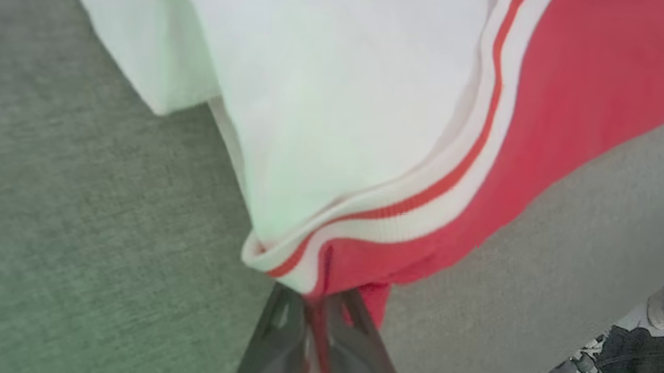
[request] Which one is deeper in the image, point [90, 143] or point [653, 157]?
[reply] Point [653, 157].
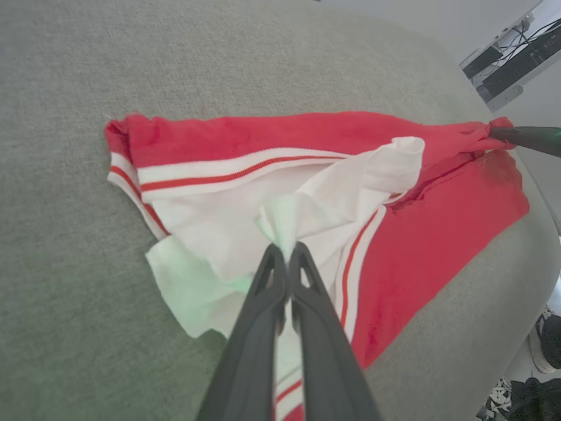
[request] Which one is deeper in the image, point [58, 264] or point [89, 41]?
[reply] Point [89, 41].
